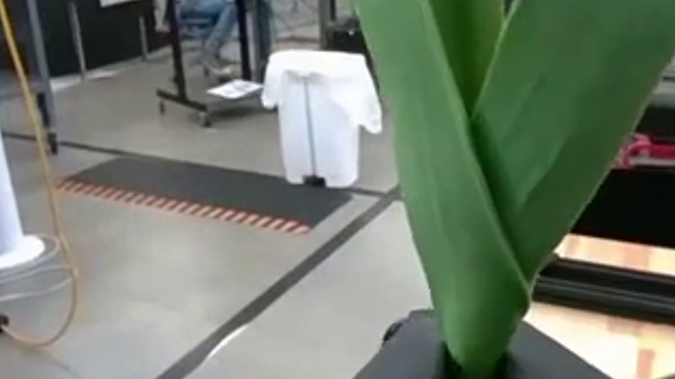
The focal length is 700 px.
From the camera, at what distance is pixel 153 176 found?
3.56 metres

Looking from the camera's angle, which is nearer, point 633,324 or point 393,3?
point 393,3

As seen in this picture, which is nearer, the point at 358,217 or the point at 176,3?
the point at 358,217

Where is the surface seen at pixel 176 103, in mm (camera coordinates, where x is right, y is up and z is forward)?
(-1062, 569, 4803)

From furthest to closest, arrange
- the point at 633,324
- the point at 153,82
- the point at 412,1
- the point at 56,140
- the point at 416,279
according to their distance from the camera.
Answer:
1. the point at 153,82
2. the point at 56,140
3. the point at 416,279
4. the point at 633,324
5. the point at 412,1

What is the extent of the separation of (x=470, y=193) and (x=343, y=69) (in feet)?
10.30

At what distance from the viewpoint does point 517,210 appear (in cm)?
8.2

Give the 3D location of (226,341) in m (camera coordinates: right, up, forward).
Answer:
(-0.341, -0.475, 2.184)

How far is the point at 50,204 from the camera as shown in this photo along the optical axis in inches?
128.64

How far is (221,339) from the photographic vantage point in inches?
86.55

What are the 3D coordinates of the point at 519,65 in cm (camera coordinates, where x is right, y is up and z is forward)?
(2.0, 1.4, 7.7)

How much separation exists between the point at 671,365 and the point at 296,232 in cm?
238.3

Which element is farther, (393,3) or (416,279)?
(416,279)

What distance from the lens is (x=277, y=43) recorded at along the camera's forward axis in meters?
4.82

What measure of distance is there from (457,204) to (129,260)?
9.149 feet

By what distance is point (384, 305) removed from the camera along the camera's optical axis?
235.2 centimetres

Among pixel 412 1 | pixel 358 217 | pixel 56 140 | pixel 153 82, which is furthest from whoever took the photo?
pixel 153 82

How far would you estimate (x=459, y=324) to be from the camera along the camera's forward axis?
0.284 feet

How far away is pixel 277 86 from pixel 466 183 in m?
3.28

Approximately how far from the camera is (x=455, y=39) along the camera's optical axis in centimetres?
8.3

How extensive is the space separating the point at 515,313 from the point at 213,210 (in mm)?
3129

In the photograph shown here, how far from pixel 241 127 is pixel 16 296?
6.581 feet

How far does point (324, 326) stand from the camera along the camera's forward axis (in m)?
2.24
